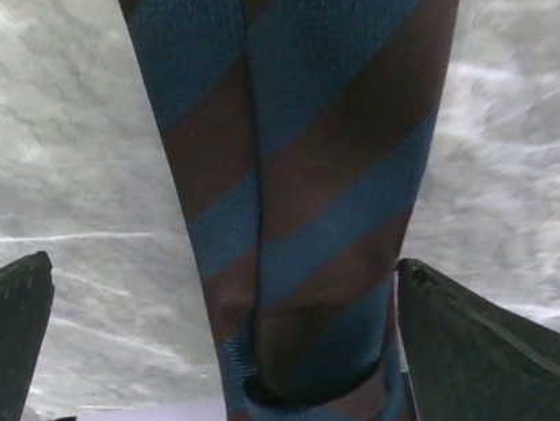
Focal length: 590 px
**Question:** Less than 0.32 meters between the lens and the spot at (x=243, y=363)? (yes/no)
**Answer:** yes

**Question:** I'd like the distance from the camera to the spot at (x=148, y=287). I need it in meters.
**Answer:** about 0.177 meters

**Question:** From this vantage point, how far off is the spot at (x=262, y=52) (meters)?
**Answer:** about 0.101 meters

